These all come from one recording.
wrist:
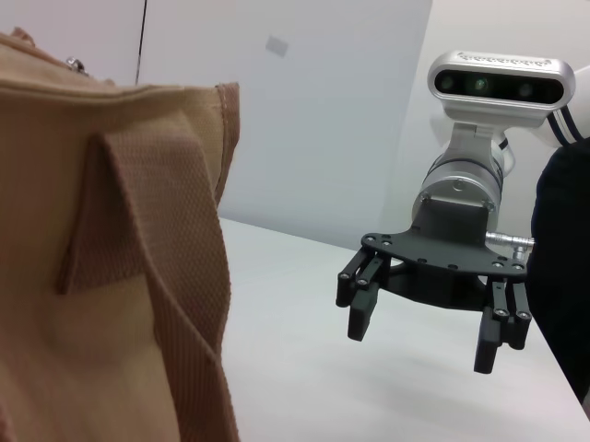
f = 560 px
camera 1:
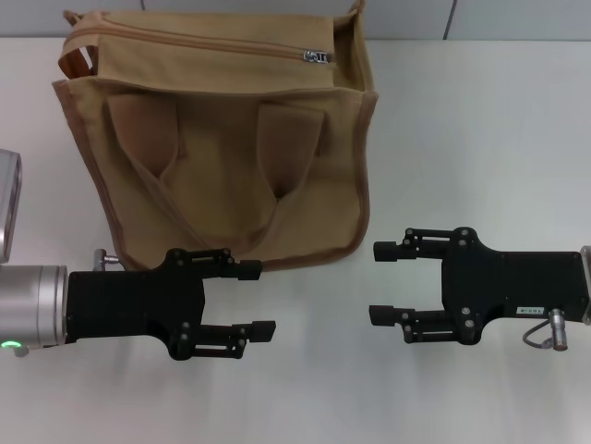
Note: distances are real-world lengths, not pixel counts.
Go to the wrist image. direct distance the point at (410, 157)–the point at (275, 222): 56.9 cm.
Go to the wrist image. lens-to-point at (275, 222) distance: 90.5 cm.
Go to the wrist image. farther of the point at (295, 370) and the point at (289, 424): The point at (295, 370).
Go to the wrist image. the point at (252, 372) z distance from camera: 44.4 cm.
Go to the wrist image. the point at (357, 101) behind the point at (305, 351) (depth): 34.0 cm.
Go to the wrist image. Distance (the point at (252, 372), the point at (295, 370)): 3.9 cm.
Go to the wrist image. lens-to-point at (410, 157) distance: 135.2 cm.
